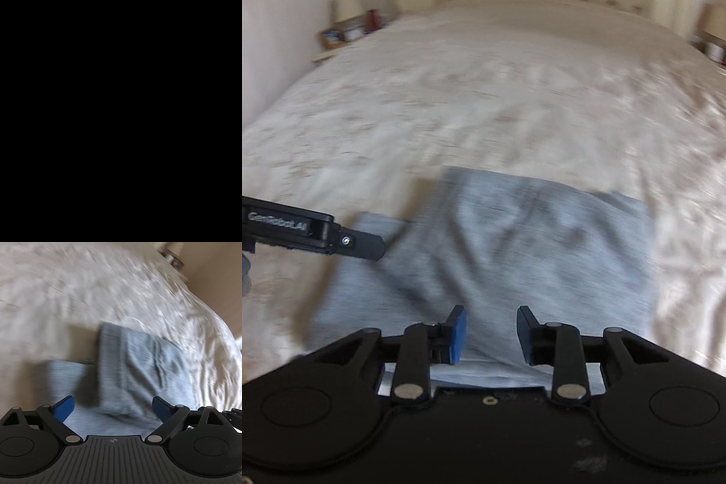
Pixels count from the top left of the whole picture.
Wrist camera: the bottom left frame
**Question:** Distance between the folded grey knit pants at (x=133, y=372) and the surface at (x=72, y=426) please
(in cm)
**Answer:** Roughly 12.8 cm.

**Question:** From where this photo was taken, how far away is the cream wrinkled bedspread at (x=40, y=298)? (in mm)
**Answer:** Estimated at 241 mm.

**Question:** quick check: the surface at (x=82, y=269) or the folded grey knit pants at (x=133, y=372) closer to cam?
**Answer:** Pretty sure it's the folded grey knit pants at (x=133, y=372).

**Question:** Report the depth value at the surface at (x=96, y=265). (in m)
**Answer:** 0.407 m from the camera.

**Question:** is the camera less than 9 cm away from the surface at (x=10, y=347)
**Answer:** No.

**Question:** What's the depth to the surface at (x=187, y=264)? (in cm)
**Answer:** 163.5 cm.

